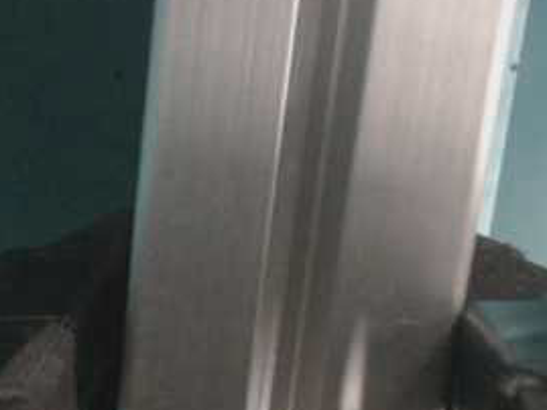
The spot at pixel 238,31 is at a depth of 0.107 meters.
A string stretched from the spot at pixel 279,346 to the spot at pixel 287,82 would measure 0.024 meters.
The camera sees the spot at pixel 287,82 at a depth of 0.109 meters.
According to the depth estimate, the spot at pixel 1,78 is 0.172 meters from the camera.
